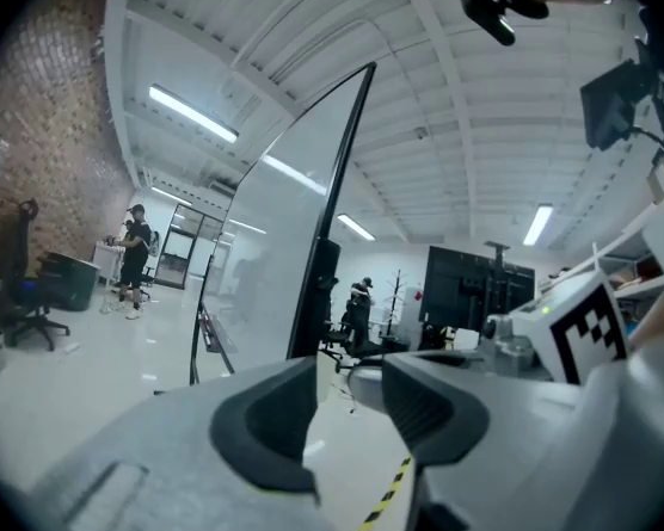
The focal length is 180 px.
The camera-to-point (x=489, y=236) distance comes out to 2.56 metres.
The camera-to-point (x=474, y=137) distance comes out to 1.19 metres.
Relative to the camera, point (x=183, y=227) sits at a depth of 4.07 metres.
